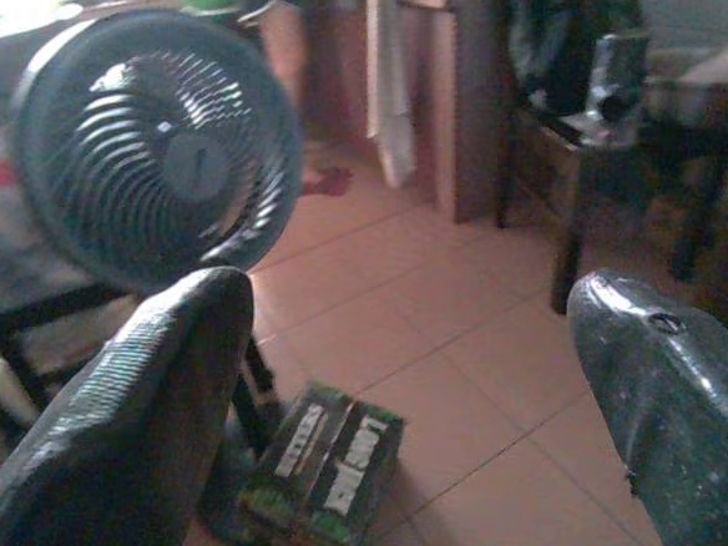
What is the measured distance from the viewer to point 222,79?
0.464 m

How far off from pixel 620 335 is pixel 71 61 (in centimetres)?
42.4

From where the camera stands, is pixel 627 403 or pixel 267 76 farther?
pixel 267 76

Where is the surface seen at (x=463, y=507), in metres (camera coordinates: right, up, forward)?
(0.163, -0.385, 0.833)

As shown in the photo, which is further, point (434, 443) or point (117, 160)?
point (434, 443)

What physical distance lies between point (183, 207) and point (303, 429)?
468mm

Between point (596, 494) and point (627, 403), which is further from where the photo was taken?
point (596, 494)

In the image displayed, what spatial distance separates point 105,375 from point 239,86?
46.1cm

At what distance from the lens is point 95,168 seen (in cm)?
40.6

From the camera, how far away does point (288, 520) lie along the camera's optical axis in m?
0.718

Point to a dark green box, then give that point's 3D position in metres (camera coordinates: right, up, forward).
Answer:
(328,468), at (-0.052, -0.291, 0.766)

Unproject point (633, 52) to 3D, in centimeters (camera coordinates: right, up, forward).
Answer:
(45.7, 37.3, 83.5)

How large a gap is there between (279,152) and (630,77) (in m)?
0.673

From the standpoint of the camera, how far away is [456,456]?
2.945 ft

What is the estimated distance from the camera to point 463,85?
4.062 feet

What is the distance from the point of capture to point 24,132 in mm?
376

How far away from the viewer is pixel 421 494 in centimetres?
85.7

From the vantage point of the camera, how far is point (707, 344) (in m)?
0.067
